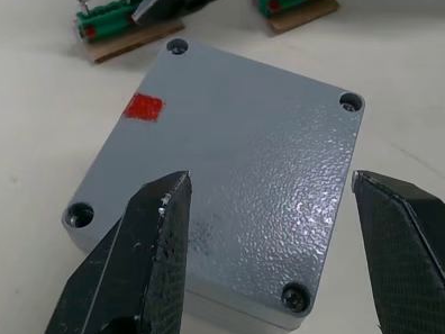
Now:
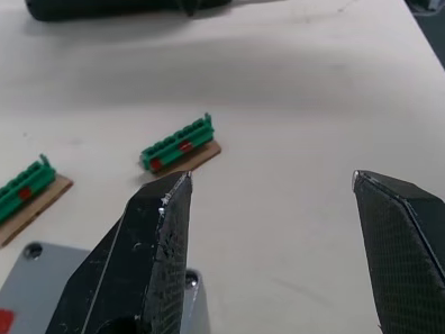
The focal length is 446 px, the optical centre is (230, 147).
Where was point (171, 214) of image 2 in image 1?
on the gripper
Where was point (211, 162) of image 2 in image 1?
[328, 19]
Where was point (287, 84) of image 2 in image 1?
out of view
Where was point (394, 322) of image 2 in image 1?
on the gripper
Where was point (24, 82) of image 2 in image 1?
out of view
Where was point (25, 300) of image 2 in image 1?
[172, 93]
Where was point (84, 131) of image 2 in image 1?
out of view
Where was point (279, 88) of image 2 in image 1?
out of view
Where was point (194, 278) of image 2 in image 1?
[360, 104]
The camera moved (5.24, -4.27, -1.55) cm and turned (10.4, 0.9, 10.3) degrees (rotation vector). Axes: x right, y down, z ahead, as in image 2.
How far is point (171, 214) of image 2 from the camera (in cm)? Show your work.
In image 1: it moves with the camera, so can't triangulate
Depth by eye ≈ 7.9 cm
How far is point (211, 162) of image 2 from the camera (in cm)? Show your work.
In image 1: (328, 19)
Lens distortion: small
Without the rotation = (328, 19) rotated by (-10.4, -0.9, -10.3) degrees = (301, 89)
Parallax in x = 301 - 211 = 90 px
Pixels from centre = 301 - 230 = 71 px
Depth = (focal length · move right - pixels from centre · move ahead) / parallax = (446 · 5.24 - 71 · (-1.55)) / 90 = (2337.04 - (-110.05)) / 90 = 2447.09 / 90 = 27.2 cm
